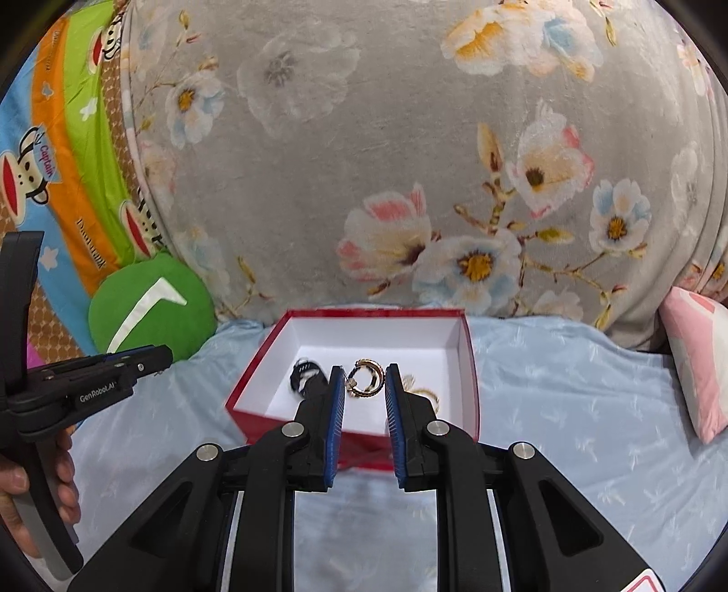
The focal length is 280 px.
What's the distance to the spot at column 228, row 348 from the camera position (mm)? 569 mm.
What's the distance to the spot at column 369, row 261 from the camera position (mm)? 527 mm.
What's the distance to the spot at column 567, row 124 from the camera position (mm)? 292 mm.
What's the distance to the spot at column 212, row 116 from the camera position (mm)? 379 mm.
